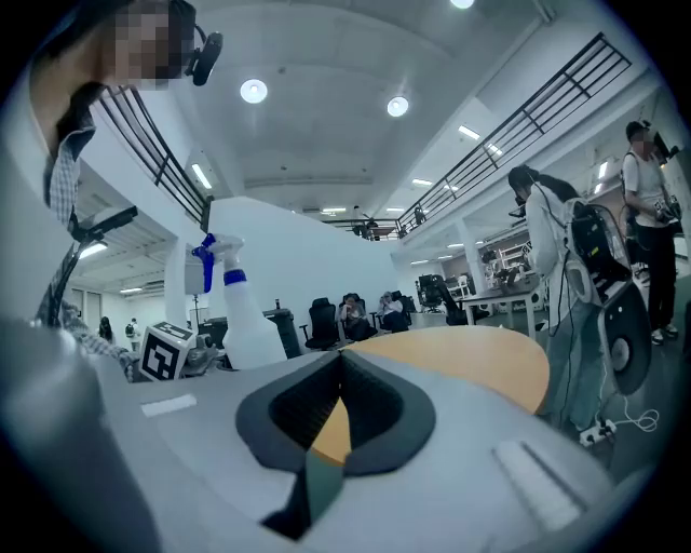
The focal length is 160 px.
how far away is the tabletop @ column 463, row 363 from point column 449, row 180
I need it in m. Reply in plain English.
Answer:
Straight-line distance, point column 449, row 180 to the tabletop @ column 463, row 363: 4.1m.
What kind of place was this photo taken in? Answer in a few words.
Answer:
A large indoor workspace
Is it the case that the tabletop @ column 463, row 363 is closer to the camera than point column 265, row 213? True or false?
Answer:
true
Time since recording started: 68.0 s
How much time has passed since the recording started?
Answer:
68.0 s have passed since the recording started.
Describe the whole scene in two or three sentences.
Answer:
A wide fisheye view looks out past a dark gripper toward a round, wood-coloured table in a big white room with railings on an upper level. A person leans in close at the upper left, and two people stand on the right, one of them wearing a backpack-like device with cables. More people are sitting on chairs in the background, under round and strip ceiling lights.
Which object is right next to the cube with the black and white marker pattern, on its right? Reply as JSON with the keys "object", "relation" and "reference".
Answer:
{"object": "spray bottle", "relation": "next to", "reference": "marker cube"}
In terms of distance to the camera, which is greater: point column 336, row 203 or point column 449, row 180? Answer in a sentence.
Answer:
In this photo, of point column 336, row 203 and point column 449, row 180, the more distant one is point column 336, row 203.
